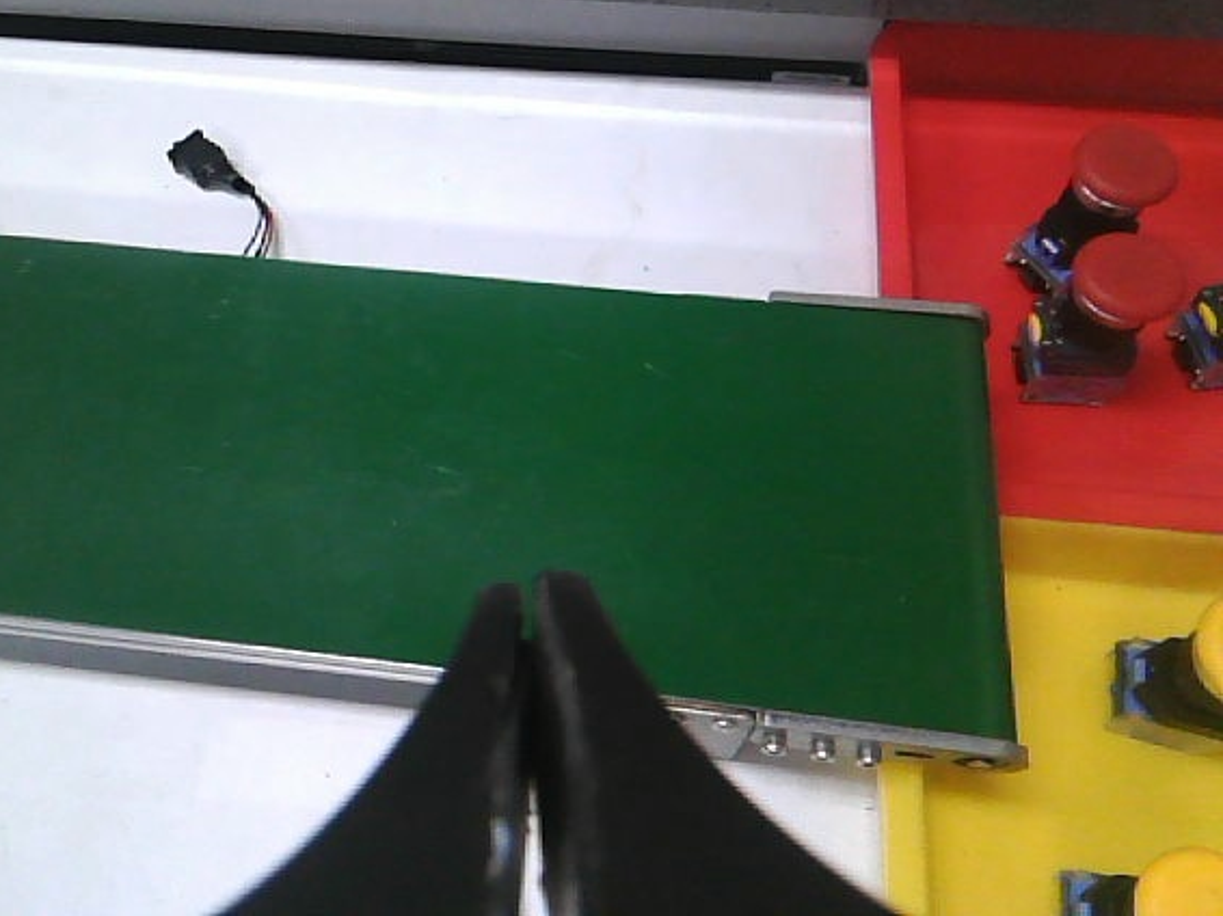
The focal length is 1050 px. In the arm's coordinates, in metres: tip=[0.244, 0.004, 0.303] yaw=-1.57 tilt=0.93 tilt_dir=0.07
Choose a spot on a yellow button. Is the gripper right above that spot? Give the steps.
Yellow button: at (1167, 878)
Going straight down, the gripper lands at: (622, 902)
Offset right in the image ~ 0.147 m
Offset up in the image ~ -0.001 m
Image right, in the arm's axes = (cos(yaw), sin(yaw)) = (cos(-1.57), sin(-1.57)) = (0.001, -1.000)
Image up, in the arm's axes = (-sin(yaw), cos(yaw)) = (1.000, 0.001)
Move = offset right * image right + offset up * image up = 0.147 * (0.001, -1.000) + (-0.001) * (1.000, 0.001) = (-0.001, -0.147) m
New position = tip + move = (0.244, 0.004) + (-0.001, -0.147) = (0.243, -0.143) m
Distance to move = sqrt((-0.001)**2 + (-0.147)**2) = 0.147 m
Lined up (within 0.02 m)? 0.147 >= 0.02, so no
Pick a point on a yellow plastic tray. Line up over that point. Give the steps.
Yellow plastic tray: at (979, 845)
Going straight down, the gripper lands at: (622, 902)
Offset right in the image ~ 0.118 m
Offset up in the image ~ 0.019 m
Image right, in the arm's axes = (cos(yaw), sin(yaw)) = (cos(-1.57), sin(-1.57)) = (0.001, -1.000)
Image up, in the arm's axes = (-sin(yaw), cos(yaw)) = (1.000, 0.001)
Move = offset right * image right + offset up * image up = 0.118 * (0.001, -1.000) + 0.019 * (1.000, 0.001) = (0.019, -0.118) m
New position = tip + move = (0.244, 0.004) + (0.019, -0.118) = (0.263, -0.114) m
Distance to move = sqrt(0.019**2 + (-0.118)**2) = 0.120 m
Lined up to begin with (within 0.02 m)? 0.120 >= 0.02, so no
